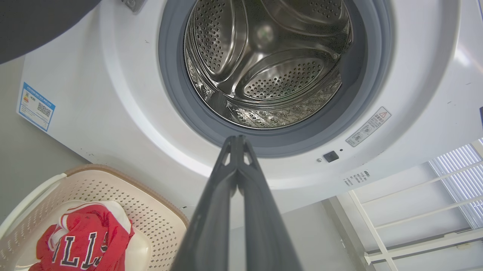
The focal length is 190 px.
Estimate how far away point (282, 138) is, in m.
0.39
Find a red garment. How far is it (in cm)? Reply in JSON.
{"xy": [81, 244], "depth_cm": 29.2}
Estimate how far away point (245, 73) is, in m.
0.69
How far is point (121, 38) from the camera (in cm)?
28.1
